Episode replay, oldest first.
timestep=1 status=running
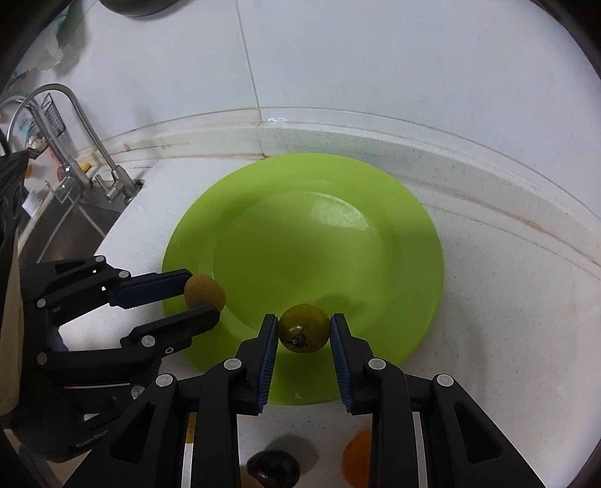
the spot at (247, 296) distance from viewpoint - 161 mm
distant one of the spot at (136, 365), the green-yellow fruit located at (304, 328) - the green-yellow fruit located at (304, 328)
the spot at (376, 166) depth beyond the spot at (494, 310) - 82 mm
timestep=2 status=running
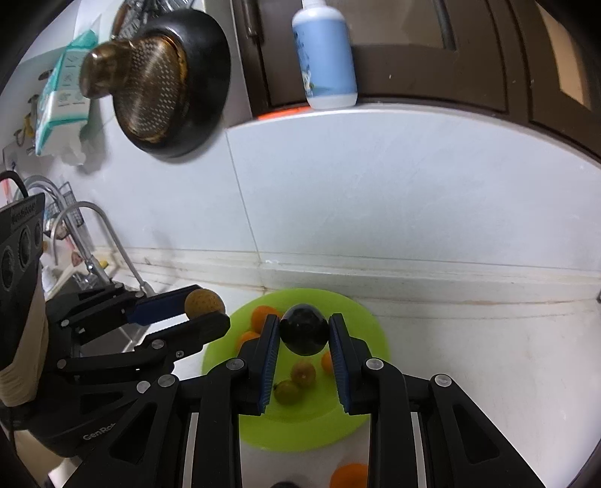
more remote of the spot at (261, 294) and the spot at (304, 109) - the spot at (261, 294)
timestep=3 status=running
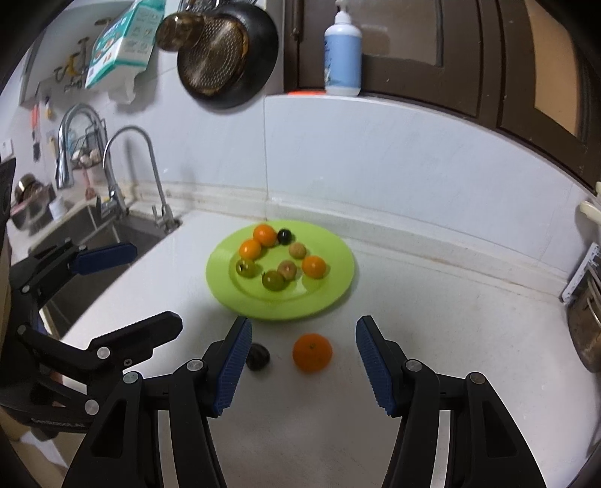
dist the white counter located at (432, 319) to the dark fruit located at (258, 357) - 230 mm
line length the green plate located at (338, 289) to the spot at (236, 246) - 183 mm
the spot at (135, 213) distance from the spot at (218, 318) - 510 mm
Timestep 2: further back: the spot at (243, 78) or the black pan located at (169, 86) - the spot at (243, 78)
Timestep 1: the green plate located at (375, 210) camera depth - 184 mm
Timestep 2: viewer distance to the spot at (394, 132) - 195 mm
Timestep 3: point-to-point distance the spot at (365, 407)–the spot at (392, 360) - 159 mm
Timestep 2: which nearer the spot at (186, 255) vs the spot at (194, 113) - the spot at (194, 113)
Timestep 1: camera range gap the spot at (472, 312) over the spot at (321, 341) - 28 mm
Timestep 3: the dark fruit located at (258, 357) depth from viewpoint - 213 mm
